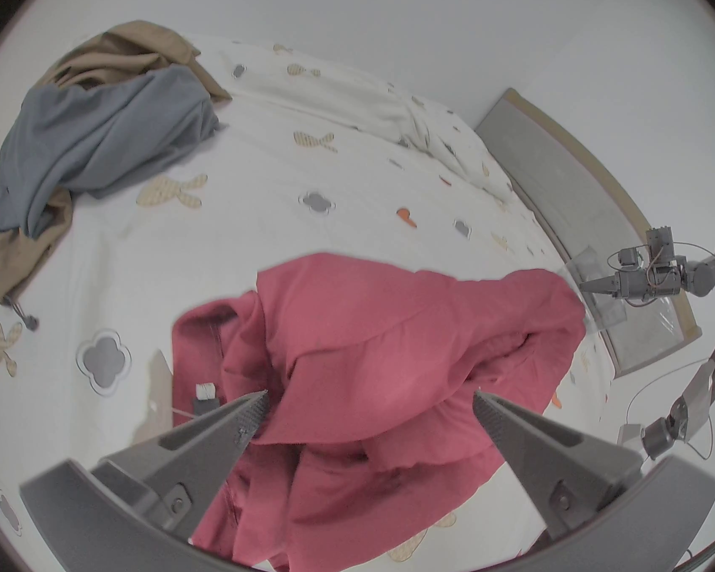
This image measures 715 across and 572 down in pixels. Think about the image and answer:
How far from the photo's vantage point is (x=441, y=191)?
0.44 m

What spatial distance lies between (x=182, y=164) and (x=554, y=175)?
128.1cm

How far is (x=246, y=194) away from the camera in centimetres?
22.9

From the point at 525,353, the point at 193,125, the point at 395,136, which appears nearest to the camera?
the point at 193,125

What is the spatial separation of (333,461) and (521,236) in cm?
72.9

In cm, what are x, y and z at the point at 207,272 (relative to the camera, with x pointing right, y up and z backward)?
(-13.2, 1.2, -17.1)

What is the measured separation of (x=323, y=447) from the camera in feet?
0.39

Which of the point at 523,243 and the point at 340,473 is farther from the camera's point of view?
the point at 523,243

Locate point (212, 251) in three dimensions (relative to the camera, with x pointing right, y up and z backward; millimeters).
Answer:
(-134, 32, -182)

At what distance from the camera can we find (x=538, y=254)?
0.56m

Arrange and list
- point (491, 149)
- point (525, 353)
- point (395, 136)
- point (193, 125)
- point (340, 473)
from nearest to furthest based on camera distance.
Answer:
1. point (340, 473)
2. point (193, 125)
3. point (525, 353)
4. point (395, 136)
5. point (491, 149)

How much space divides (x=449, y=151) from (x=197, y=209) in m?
0.61

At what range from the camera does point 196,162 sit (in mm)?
223

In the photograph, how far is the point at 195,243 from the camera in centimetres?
17.7

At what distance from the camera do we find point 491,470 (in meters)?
0.15

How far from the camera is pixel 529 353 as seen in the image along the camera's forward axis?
247 mm

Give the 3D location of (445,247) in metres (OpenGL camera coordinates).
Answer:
(0.142, 0.062, -0.333)

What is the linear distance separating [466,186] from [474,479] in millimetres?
631

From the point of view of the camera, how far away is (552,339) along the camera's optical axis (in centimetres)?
29.0

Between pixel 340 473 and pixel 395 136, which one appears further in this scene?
pixel 395 136

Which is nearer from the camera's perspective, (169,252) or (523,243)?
(169,252)

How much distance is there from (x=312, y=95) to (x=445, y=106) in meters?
0.81

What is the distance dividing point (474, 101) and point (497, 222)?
0.95 metres
